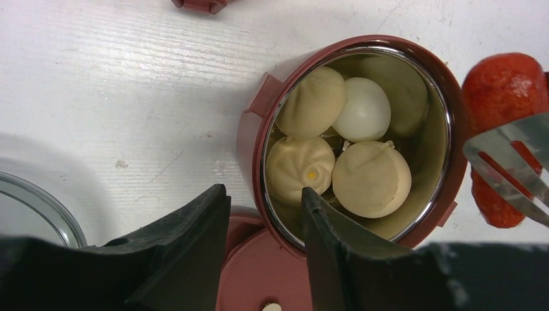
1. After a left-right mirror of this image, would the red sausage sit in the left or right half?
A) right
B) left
B
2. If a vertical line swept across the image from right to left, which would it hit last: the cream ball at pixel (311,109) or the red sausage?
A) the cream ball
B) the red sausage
A
